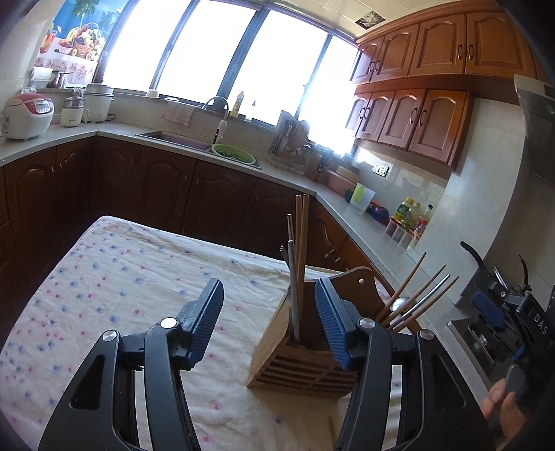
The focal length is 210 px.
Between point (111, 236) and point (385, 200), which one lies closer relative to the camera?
point (111, 236)

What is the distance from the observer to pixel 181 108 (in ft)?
4.517

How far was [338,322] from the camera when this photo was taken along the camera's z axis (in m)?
0.078

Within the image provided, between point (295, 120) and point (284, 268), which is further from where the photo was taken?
point (295, 120)

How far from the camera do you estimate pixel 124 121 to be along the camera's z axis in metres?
1.329

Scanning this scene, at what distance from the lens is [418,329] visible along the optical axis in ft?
1.356

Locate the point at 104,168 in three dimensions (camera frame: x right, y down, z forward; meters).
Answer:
(-0.996, -0.365, 1.002)

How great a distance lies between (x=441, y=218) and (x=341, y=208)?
53.8 centimetres

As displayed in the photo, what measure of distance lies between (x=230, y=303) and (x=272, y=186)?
3.106ft

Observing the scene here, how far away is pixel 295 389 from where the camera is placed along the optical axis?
21.2cm

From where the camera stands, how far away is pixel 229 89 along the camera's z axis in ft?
5.000

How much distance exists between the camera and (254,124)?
153.2cm

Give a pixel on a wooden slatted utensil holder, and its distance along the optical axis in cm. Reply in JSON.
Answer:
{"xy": [298, 364], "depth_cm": 18.6}

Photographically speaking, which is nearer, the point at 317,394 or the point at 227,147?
the point at 317,394

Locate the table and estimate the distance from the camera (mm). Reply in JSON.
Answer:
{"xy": [121, 277], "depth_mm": 288}

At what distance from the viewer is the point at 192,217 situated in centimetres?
123.4

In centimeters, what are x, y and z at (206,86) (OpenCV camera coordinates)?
(-52.0, -121.7, 149.9)

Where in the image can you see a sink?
[173, 138]

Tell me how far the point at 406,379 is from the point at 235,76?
78.00 inches

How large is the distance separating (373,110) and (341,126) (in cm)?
41.7
